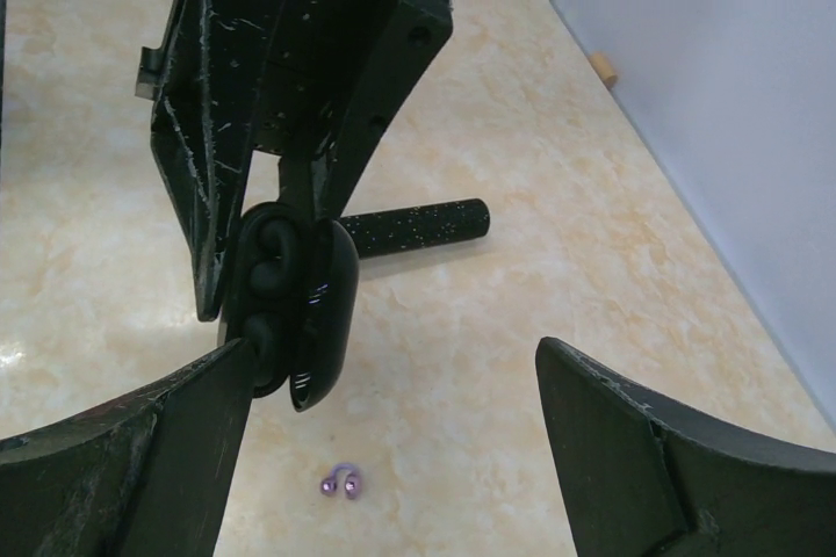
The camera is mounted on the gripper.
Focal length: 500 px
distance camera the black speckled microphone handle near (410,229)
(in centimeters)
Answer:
It's about 45.9 cm away.
